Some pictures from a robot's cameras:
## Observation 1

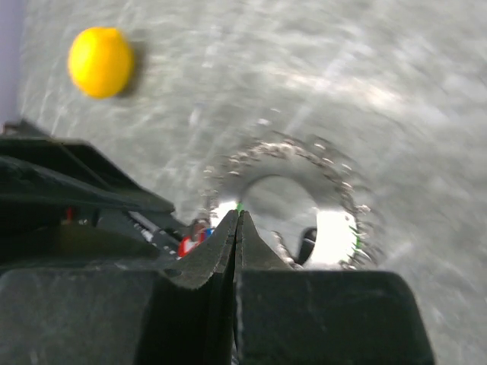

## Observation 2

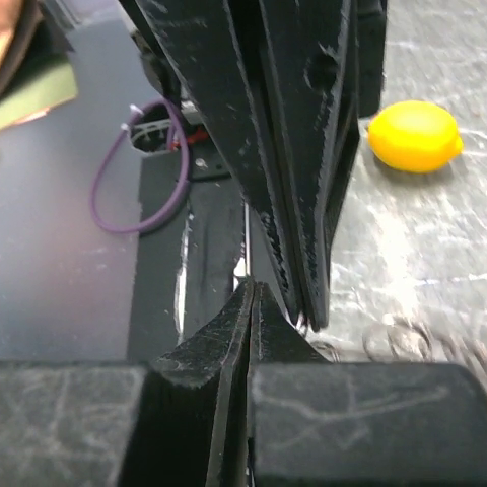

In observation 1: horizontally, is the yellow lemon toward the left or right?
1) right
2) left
2)

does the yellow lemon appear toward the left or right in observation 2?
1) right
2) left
1)

